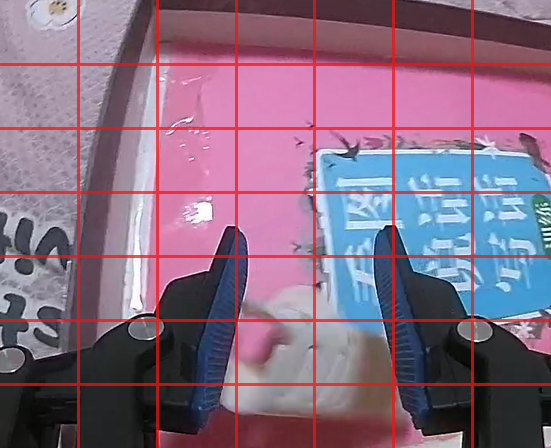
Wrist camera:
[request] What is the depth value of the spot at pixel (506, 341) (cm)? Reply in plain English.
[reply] 7.1 centimetres or so.
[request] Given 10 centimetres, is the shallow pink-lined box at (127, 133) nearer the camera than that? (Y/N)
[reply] N.
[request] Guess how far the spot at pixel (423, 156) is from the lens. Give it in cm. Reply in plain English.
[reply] Maybe 20.4 centimetres.
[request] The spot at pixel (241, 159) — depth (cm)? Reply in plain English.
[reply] Looks like 19.3 centimetres.
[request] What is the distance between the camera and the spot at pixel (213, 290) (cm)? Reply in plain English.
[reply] It's roughly 9.2 centimetres from the lens.
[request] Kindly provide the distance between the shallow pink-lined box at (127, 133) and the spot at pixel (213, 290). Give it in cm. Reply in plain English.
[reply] Close to 10.7 centimetres.
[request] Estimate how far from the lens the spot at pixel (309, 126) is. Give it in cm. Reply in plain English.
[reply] The spot at pixel (309, 126) sits about 20.5 centimetres away.
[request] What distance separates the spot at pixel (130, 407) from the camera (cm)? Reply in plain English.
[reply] About 6.4 centimetres.
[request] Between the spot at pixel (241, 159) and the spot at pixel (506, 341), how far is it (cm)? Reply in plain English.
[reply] Estimated: 14.1 centimetres.
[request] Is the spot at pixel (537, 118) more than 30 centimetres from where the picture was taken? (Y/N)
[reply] N.
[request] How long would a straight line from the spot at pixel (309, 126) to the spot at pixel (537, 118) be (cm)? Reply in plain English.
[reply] About 13.7 centimetres.
